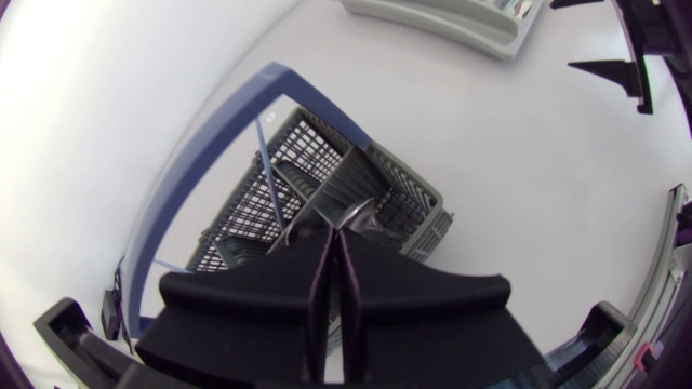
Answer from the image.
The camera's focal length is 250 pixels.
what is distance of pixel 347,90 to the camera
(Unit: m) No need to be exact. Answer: 0.35 m.
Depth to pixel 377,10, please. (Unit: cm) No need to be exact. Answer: Roughly 35 cm from the viewpoint.
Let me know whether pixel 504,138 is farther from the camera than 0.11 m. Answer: Yes.
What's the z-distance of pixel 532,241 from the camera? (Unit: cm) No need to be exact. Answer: 18 cm, roughly.
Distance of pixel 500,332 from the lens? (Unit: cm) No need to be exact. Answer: Roughly 3 cm from the viewpoint.
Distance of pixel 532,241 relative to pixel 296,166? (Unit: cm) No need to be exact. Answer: It comes to 26 cm.
